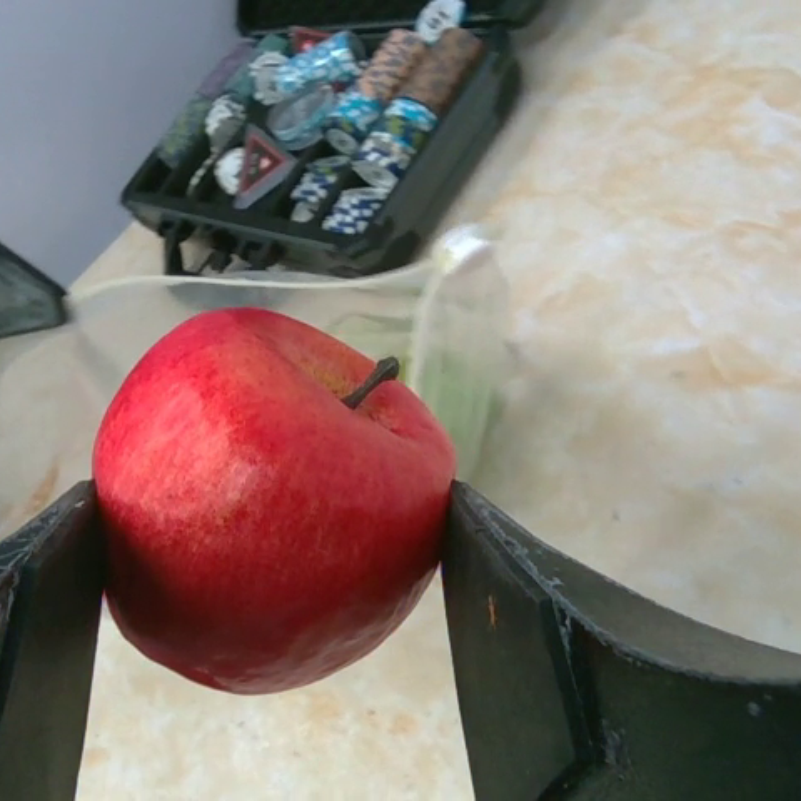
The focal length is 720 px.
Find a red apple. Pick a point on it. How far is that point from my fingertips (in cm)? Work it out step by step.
Where the fingertips would meet: at (279, 505), depth ≈ 14.9 cm
Red apple: at (276, 458), depth ≈ 11.8 cm
Forward = object depth - fingertip depth = 11.8 - 14.9 = -3.1 cm
Right of the fingertips ≈ 0.0 cm
Down from the fingertips ≈ -1.2 cm
Straight-line distance = √(forward² + right² + down²) = √((-3.1)² + 0.0² + (-1.2)²) = 3.3 cm
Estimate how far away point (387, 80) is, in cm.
53.5
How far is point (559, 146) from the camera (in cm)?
50.0
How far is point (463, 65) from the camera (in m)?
0.51
